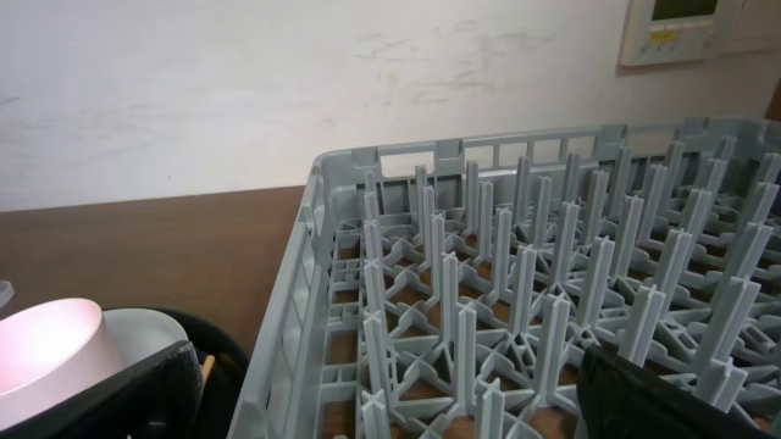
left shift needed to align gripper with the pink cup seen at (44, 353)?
Yes.
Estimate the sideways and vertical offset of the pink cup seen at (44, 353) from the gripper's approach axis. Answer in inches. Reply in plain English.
You'd move 8.6 inches left and 4.3 inches down.
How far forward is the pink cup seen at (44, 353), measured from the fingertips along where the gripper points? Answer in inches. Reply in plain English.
4.6 inches forward.
